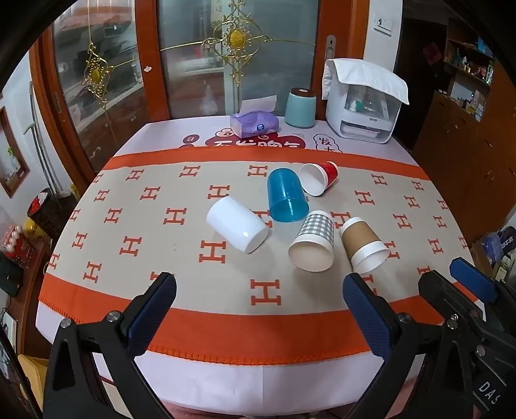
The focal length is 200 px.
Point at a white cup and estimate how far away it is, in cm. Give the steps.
Location: (230, 219)
Edges: (225, 238), (249, 210)
Size in pixels = sqrt((249 - 225)**2 + (238 - 210)**2) = 37 px
Physical size ~ 6.0 cm
Depth = focal length * physical size / size in pixels = 200 * 6.0 / 37 = 32.4 cm
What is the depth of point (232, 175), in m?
0.467
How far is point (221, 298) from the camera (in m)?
0.284
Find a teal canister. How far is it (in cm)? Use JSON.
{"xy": [300, 111], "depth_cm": 60.6}
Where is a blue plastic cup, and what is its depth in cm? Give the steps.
Location: (287, 201)
Edges: (285, 168), (289, 222)
Size in pixels = sqrt((289 - 285)**2 + (222 - 168)**2) = 54 px
Physical size ~ 10.9 cm
Depth = focal length * physical size / size in pixels = 200 * 10.9 / 54 = 40.4 cm
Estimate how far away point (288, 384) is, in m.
0.201
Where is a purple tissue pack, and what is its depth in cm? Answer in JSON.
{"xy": [257, 122], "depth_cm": 57.0}
